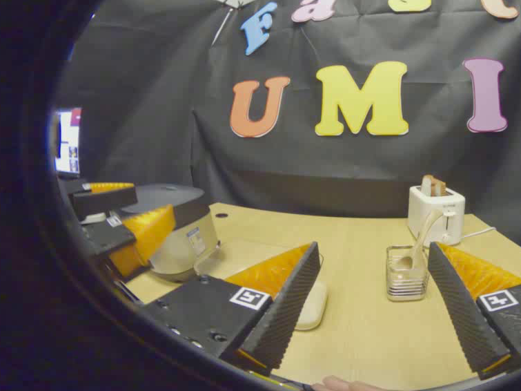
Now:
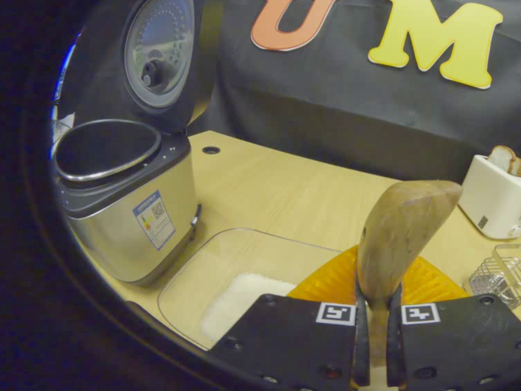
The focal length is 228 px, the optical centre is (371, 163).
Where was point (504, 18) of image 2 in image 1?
[408, 67]
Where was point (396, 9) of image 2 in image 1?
[325, 87]
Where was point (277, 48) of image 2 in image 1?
[252, 135]
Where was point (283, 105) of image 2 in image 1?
[265, 177]
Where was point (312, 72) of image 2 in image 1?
[280, 150]
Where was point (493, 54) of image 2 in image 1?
[405, 102]
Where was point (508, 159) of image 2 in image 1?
[430, 185]
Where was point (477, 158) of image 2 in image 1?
[411, 189]
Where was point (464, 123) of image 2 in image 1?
[397, 164]
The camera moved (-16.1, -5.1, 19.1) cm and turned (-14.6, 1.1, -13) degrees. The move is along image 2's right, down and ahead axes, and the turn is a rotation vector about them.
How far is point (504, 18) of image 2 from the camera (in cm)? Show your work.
Match in image 1: (408, 67)
Lens distortion: too large to triangulate
Depth ≈ 45.6 cm
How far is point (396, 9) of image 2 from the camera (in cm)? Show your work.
Match in image 1: (325, 87)
Lens distortion: too large to triangulate
Depth ≈ 52.2 cm
